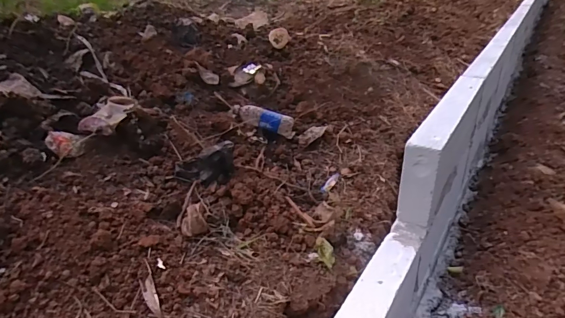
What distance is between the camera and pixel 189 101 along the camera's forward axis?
50.30 inches

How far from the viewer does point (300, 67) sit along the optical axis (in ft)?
5.44

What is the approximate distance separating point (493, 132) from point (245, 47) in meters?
1.41

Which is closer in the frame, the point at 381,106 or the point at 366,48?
the point at 381,106

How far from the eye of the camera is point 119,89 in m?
1.17

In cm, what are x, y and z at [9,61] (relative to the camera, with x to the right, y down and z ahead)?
(-72.7, -26.1, 103.0)

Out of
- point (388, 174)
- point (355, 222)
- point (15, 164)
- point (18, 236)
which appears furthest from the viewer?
point (388, 174)

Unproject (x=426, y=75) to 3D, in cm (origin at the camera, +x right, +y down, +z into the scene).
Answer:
(78.6, -45.4, 211.2)

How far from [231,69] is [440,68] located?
139.4 cm

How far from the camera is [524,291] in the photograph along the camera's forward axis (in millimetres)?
937

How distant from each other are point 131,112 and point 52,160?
8.54 inches

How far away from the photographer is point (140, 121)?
1028mm

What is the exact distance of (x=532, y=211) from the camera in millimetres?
1243

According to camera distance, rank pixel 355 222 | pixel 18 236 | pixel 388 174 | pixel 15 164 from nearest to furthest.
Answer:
pixel 18 236
pixel 15 164
pixel 355 222
pixel 388 174

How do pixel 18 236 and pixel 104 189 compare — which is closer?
pixel 18 236

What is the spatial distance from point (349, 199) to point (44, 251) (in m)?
0.79

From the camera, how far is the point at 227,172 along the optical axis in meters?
0.98

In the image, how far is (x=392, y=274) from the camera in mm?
761

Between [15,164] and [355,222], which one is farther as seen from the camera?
[355,222]

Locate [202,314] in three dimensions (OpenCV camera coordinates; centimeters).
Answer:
(-15.1, 29.1, 72.6)

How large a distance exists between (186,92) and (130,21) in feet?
1.36

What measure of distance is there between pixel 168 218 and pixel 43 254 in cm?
25.5

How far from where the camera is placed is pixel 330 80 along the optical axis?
168.5cm
